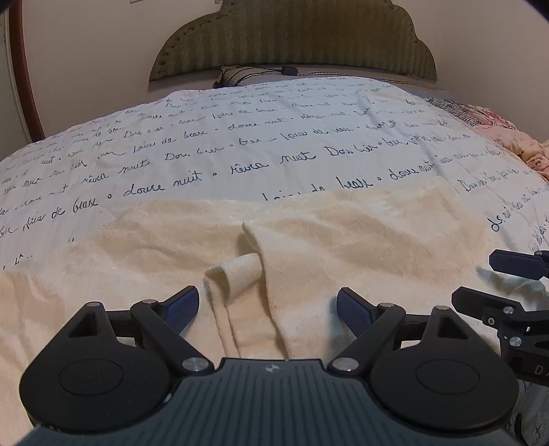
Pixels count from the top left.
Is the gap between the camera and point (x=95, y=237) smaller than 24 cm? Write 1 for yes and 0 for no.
1
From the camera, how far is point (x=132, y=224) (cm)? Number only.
18.4
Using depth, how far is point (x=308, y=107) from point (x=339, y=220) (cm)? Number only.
34.3
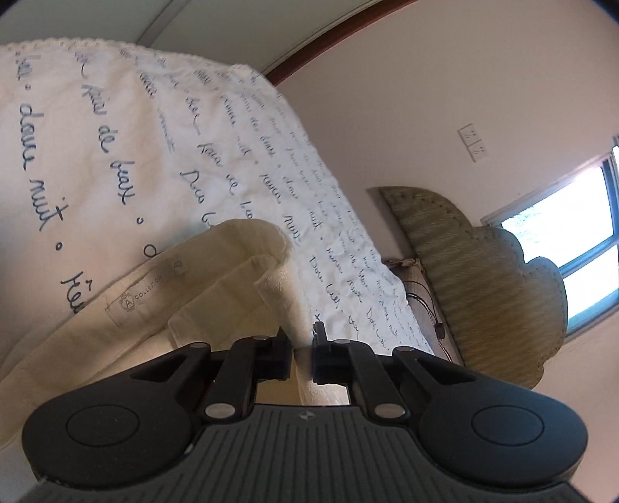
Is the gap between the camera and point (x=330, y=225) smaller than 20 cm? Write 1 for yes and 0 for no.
0
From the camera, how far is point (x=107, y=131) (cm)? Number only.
16.5
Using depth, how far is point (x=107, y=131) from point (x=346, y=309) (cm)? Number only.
35.3
